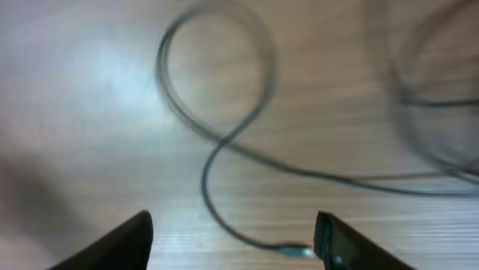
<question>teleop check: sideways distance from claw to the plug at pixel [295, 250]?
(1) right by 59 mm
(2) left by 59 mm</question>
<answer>1</answer>
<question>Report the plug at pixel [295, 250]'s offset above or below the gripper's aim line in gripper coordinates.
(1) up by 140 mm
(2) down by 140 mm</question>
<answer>2</answer>
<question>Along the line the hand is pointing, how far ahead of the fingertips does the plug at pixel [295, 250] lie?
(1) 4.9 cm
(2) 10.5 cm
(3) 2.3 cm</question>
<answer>2</answer>
